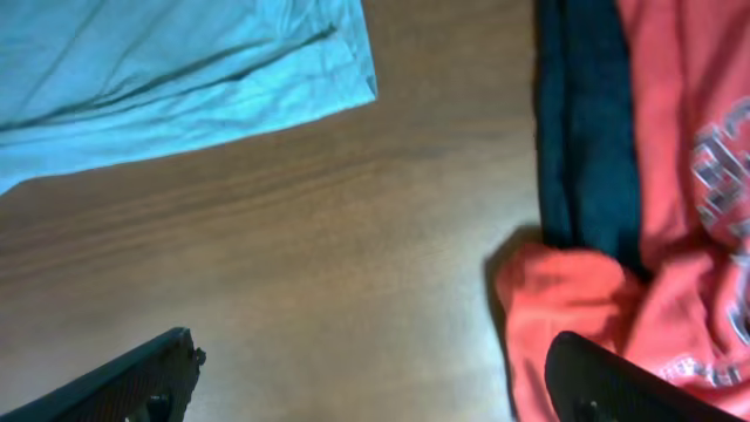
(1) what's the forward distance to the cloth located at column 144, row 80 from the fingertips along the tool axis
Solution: about 216 mm
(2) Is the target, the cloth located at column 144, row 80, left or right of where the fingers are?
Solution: left
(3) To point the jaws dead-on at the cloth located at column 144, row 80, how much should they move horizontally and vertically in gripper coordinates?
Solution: left: 167 mm / up: 43 mm
